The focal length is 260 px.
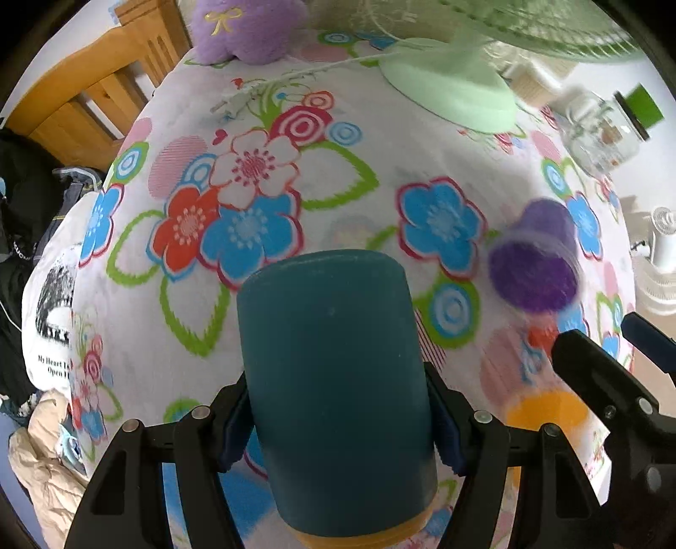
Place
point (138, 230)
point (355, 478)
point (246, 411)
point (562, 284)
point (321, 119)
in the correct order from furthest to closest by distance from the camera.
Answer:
point (321, 119) > point (138, 230) > point (562, 284) > point (246, 411) > point (355, 478)

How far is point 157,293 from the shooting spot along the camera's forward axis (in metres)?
0.155

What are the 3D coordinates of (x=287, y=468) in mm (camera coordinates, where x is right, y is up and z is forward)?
(-17, -56, 69)

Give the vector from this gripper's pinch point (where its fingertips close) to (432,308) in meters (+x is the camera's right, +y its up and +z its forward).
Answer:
(0.062, 0.025, 0.037)

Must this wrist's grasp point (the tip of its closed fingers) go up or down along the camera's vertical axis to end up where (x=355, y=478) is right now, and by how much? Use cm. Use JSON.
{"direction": "down", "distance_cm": 2.0}

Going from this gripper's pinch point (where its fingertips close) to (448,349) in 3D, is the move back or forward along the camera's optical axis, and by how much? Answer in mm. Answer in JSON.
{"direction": "forward", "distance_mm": 34}

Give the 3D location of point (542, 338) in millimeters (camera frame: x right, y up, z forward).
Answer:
(174, -38, 172)

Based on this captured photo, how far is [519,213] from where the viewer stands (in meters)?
0.186

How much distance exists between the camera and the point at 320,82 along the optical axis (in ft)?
0.622

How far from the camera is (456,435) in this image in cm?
6.6

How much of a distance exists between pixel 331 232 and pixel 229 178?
0.300ft

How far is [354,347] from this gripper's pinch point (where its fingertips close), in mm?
62

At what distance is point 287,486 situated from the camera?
0.069 metres

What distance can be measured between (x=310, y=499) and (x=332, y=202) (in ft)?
0.555

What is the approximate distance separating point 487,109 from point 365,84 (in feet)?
0.420

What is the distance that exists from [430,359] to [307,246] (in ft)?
0.364

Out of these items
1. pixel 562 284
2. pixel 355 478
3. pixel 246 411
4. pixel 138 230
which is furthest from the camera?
pixel 138 230

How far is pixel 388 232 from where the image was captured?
0.565 feet

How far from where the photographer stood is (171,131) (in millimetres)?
172

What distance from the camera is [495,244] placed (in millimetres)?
146

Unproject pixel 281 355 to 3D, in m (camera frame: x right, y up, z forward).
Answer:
(-0.017, -0.018, 0.072)

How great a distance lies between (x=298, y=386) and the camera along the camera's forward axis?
7.0 centimetres

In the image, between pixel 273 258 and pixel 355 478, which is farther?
pixel 273 258

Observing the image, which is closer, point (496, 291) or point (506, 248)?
point (506, 248)

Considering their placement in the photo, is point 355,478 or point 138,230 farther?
point 138,230

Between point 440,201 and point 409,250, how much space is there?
1.99 inches

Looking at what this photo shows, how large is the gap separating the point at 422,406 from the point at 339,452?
3.1 centimetres
